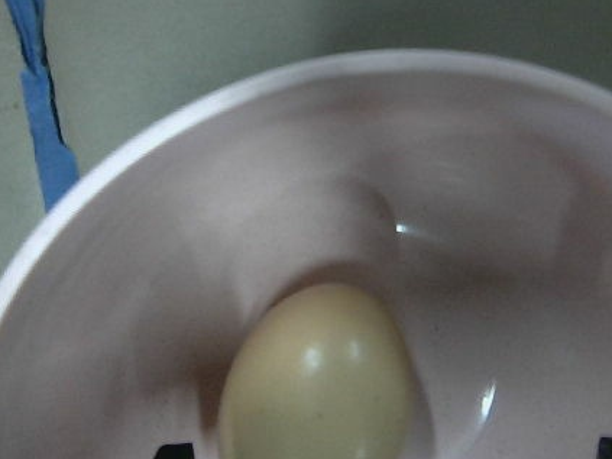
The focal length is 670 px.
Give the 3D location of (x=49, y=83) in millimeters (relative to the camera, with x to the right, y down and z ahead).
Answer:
(-64, -37, 170)

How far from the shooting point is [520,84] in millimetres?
101

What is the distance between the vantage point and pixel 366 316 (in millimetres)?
152

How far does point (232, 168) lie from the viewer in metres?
0.125

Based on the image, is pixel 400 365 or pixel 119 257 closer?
pixel 119 257

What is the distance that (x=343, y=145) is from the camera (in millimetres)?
133

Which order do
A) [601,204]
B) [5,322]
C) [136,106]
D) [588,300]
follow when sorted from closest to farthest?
[5,322] < [601,204] < [588,300] < [136,106]

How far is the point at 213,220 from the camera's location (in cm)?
13.8

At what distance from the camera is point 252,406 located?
0.150 metres

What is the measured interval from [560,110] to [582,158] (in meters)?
0.015

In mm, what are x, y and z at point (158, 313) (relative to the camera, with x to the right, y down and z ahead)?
(-31, 18, 145)

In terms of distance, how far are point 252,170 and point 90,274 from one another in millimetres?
35

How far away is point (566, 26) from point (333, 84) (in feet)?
0.305

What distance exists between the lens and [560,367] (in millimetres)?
160

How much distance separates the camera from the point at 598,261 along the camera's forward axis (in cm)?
14.0

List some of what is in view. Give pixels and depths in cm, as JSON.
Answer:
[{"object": "tan egg", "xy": [314, 406], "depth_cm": 14.7}]

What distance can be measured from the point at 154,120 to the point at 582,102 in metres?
0.107

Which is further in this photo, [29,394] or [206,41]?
[206,41]
